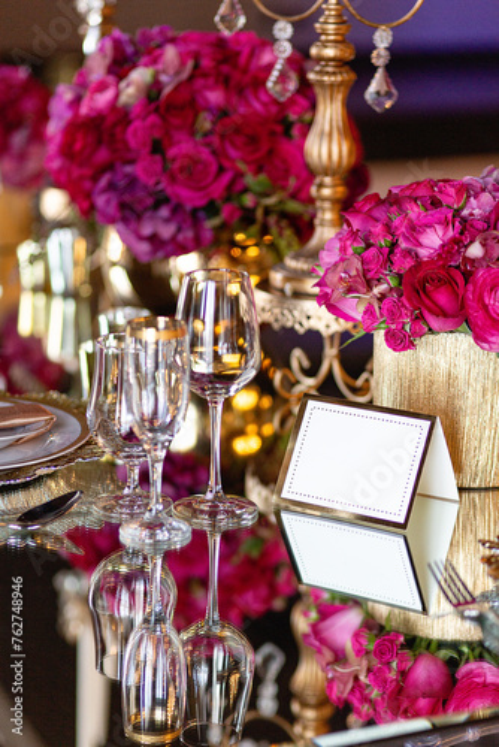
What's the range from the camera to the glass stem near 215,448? The camera sees the glass stem near 215,448 at a depth of 1.430 m.
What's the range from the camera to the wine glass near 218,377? The camera sees the wine glass near 218,377 at a depth of 1.396 m.
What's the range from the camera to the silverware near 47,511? The camera sees the silverware near 47,511 at a depth of 1.400 m.
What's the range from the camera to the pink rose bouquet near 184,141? The camera sees the pink rose bouquet near 184,141 at a depth of 2.054 m.
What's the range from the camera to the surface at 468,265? The camera sees the surface at 468,265 at a depth of 1.376 m.
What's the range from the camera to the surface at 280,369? The camera sees the surface at 280,369 at a depth of 1.834 m.
